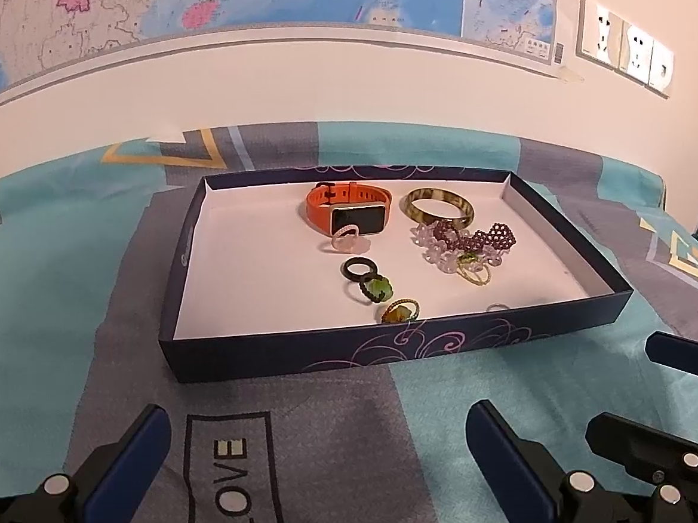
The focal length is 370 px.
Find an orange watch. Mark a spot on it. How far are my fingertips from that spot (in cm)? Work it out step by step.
Where the fingertips would meet: pixel (316, 398), depth ≈ 13.1 cm
Orange watch: pixel (335, 206), depth ≈ 25.3 cm
Ahead = object depth - fingertip depth = 25.3 - 13.1 = 12.2 cm
Right of the fingertips ≈ 1.3 cm
Down from the fingertips ≈ -10.2 cm
Distance = √(ahead² + right² + down²) = √(12.2² + 1.3² + (-10.2)²) = 16.0 cm
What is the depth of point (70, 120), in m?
0.314
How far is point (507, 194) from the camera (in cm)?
32.6
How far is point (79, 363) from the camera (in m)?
0.181
